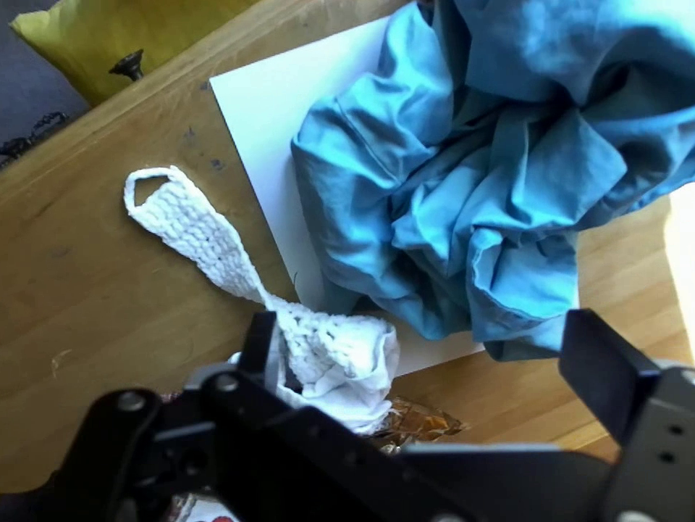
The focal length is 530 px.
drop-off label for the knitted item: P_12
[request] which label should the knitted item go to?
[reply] The knitted item should go to P_12.
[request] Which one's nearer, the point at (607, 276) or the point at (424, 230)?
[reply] point at (424, 230)
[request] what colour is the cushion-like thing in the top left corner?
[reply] Yellow
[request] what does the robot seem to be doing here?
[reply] It seems to be picking up or moving the white knitted item.
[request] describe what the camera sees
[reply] A black gripper is over a wooden surface with a crumpled blue cloth on a white sheet, a white knitted item with a loop, and some shiny brown wrapping.
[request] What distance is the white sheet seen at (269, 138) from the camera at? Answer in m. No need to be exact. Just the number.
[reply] 0.35
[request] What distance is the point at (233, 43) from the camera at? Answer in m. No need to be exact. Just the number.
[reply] 0.32
